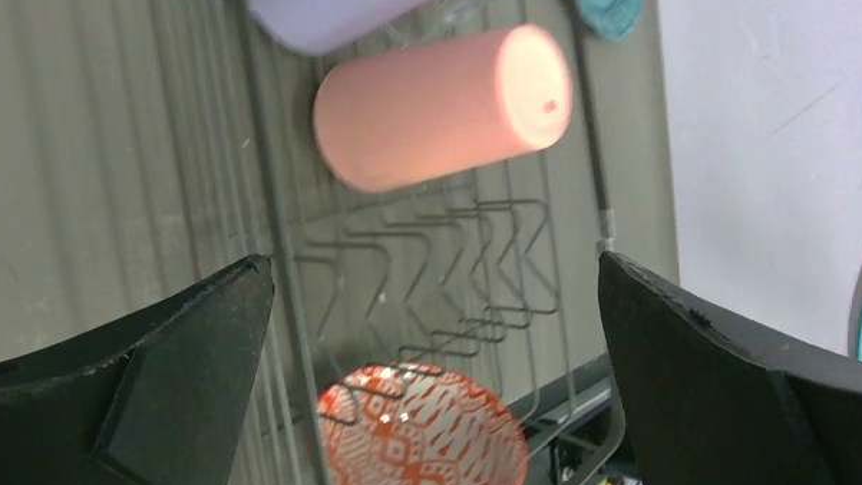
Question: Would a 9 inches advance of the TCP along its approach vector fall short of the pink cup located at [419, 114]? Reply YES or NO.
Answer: NO

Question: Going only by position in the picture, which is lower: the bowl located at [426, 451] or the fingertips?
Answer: the bowl located at [426, 451]

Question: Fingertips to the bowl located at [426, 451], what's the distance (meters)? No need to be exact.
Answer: 0.23

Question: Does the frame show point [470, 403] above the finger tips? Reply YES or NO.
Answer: NO

